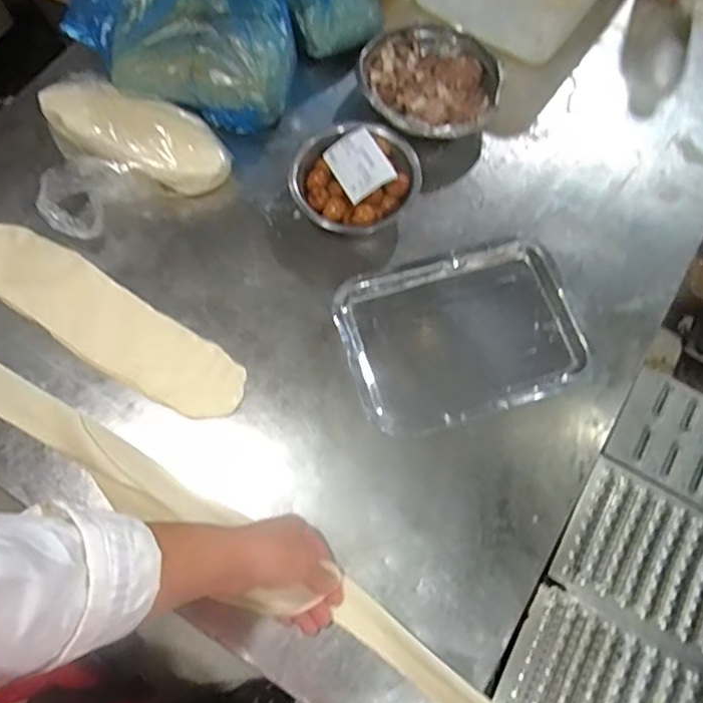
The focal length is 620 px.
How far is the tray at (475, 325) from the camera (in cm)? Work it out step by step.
Edge pixels: (349, 368), (568, 304)
Actual size ≈ 24.5 cm
Size in pixels = √((568 − 349)² + (368 − 304)²) = 228 px
Distance = focal length × actual size ÷ size in pixels = 620 × 24.5 ÷ 228 = 66.6 cm
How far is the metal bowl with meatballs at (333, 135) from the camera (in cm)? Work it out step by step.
Edge pixels: (287, 176), (423, 176)
Actual size ≈ 15.5 cm
Size in pixels = 423 − 287 = 136 px
Distance = focal length × actual size ÷ size in pixels = 620 × 15.5 ÷ 136 = 70.7 cm
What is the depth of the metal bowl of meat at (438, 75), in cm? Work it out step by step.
Edge pixels: (358, 81), (502, 81)
Actual size ≈ 17.8 cm
Size in pixels = 502 − 358 = 144 px
Distance = focal length × actual size ÷ size in pixels = 620 × 17.8 ÷ 144 = 76.6 cm
